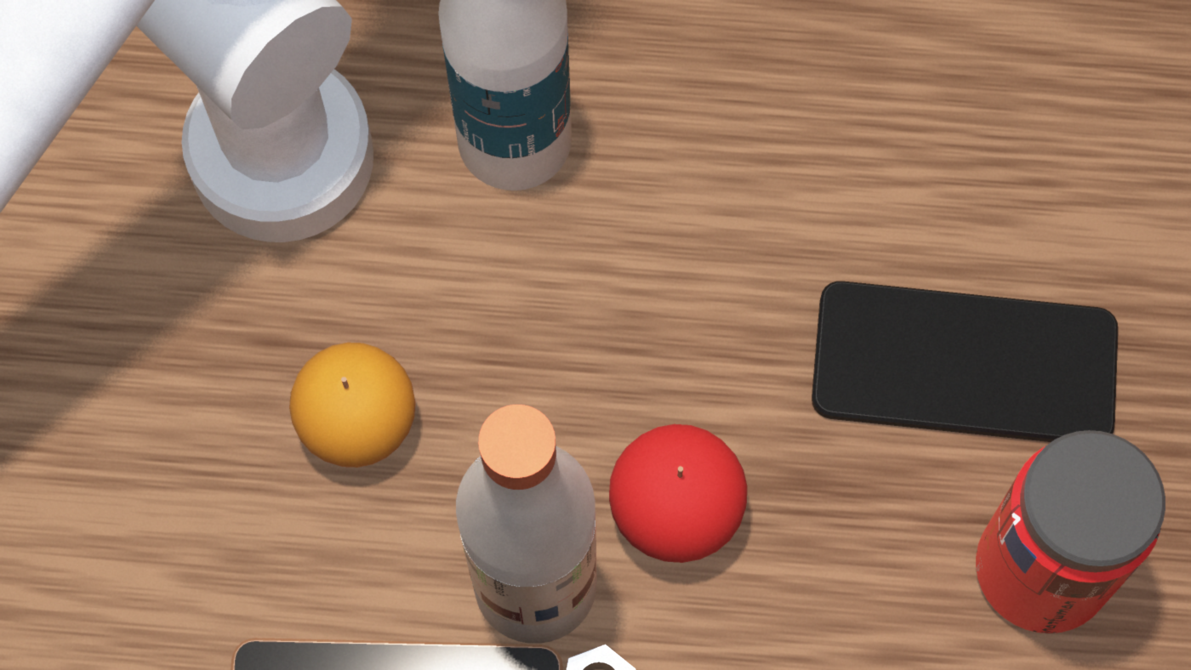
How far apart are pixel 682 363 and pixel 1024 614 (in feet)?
0.692

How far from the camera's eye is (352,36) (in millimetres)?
1193

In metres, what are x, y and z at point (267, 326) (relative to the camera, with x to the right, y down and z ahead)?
(-0.167, -0.005, 1.136)

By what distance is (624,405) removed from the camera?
1.120 meters

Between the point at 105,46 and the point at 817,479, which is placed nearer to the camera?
the point at 105,46

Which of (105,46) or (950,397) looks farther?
(950,397)

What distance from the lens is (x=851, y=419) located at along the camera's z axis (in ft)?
3.650

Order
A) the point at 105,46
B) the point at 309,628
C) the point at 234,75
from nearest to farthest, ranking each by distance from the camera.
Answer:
the point at 105,46, the point at 234,75, the point at 309,628

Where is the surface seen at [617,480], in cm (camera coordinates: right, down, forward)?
(1.0, 6.9, 105.9)

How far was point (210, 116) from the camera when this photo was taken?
1.086 meters

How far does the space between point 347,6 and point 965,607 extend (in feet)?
1.492

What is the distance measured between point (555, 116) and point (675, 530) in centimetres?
21.6

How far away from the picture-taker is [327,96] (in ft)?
3.746

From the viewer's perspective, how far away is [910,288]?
113.3cm

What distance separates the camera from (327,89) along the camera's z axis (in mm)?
1143

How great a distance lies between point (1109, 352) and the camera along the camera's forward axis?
1120 mm

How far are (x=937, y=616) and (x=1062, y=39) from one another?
324 millimetres

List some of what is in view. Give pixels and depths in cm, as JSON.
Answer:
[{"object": "bottle", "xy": [528, 529], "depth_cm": 92.4}]
